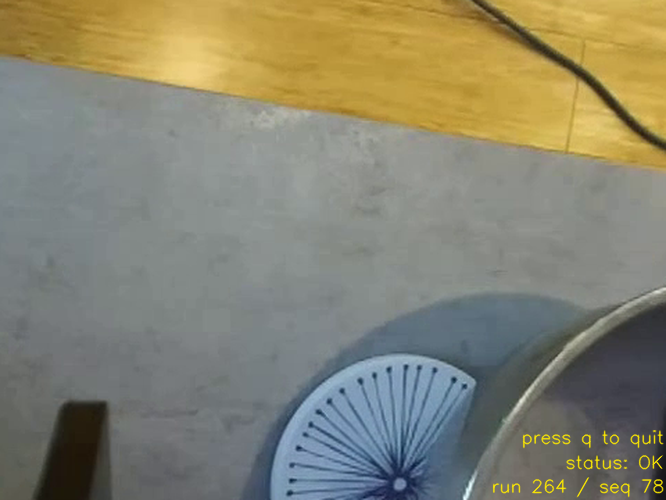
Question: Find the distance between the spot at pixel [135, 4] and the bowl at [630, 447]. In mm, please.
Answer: 849 millimetres.

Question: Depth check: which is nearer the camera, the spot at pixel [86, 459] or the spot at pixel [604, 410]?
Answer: The spot at pixel [86, 459].

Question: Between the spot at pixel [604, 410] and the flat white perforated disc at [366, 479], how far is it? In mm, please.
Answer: 110 millimetres.

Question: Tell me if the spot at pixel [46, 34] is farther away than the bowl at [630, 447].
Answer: Yes.

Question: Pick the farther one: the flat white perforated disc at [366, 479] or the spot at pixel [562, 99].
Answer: The spot at pixel [562, 99].

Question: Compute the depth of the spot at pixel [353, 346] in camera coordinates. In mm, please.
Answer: 408 millimetres.

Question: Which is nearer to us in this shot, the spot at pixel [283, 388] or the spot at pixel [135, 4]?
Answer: The spot at pixel [283, 388].

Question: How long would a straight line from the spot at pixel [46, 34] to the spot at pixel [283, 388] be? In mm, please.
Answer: 821 millimetres.

